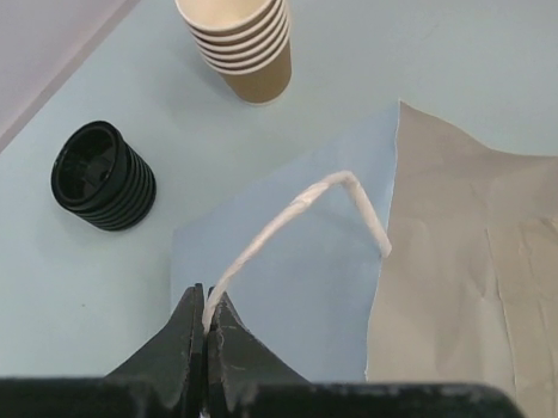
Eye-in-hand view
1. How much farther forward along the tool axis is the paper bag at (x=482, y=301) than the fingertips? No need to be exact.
14 cm
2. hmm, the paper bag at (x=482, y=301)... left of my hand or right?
right
